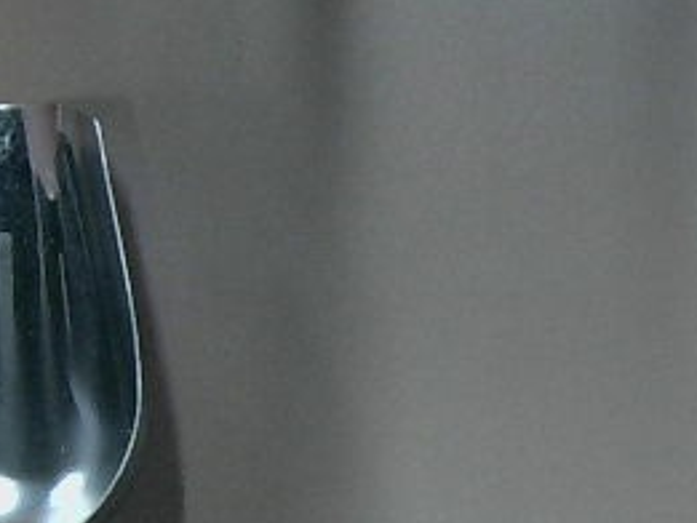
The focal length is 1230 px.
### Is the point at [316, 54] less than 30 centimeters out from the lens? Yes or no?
no

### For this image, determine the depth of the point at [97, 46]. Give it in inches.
roughly 16.3 inches

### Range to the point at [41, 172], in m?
roughly 0.399 meters

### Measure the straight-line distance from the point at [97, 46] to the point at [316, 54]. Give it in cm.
roughly 6.9 centimeters

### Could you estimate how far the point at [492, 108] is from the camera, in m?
roughly 0.391 meters

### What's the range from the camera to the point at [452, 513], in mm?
roughly 378 millimeters

